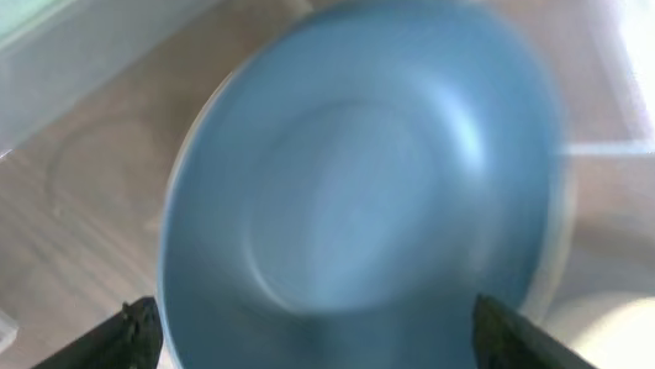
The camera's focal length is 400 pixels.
The depth at the pale bowl @ (613, 330) is 31.5 cm.
The camera sees the blue plate @ (362, 186) at a depth of 21.3 cm.
Along the camera's viewing axis, pixel (91, 295) is 19.8 cm out.
The depth at pixel (426, 305) is 22.7 cm.
Of the two, pixel (244, 99) and pixel (392, 240), the one nearest the camera is pixel (244, 99).
